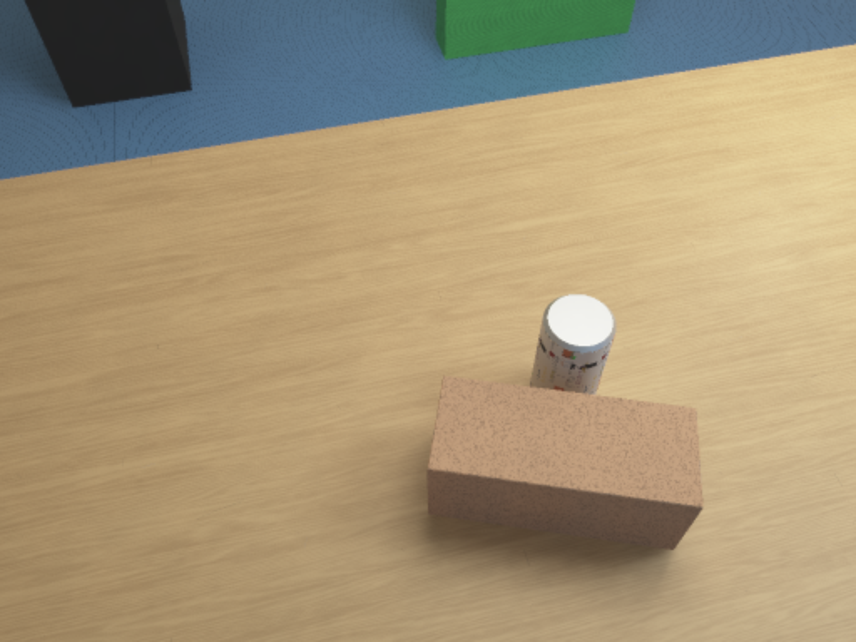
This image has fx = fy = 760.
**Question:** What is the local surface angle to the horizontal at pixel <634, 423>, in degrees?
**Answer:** 0

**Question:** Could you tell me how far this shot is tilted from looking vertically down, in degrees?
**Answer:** 37

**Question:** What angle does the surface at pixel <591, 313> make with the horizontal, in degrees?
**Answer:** 0

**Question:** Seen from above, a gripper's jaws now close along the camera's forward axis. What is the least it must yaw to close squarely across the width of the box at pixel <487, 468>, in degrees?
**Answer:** 9

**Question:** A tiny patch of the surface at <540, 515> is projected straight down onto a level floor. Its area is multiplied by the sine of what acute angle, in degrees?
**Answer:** 0

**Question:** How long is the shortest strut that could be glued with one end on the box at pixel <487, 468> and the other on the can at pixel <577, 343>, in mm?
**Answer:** 26

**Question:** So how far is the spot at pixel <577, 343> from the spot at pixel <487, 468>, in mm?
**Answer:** 137

